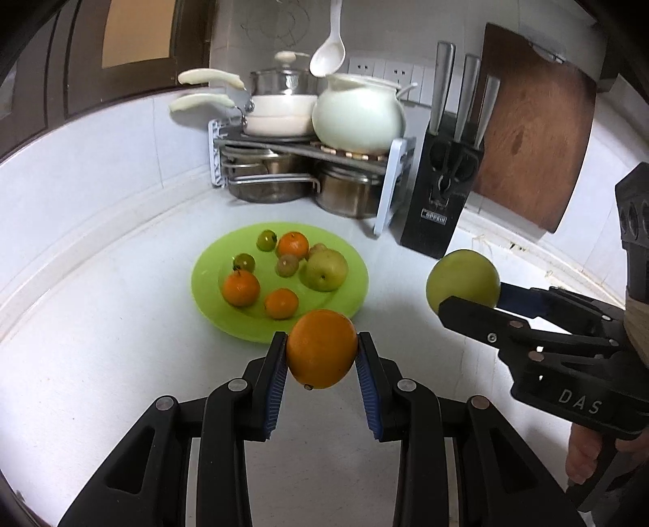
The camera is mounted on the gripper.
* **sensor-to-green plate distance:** 0.29 m
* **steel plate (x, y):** no steel plate in this image
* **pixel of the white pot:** (359, 118)
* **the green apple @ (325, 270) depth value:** 0.28 m
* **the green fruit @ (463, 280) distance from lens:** 0.13 m
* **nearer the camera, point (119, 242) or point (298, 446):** point (298, 446)
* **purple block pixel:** not in the image
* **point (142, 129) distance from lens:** 0.32 m
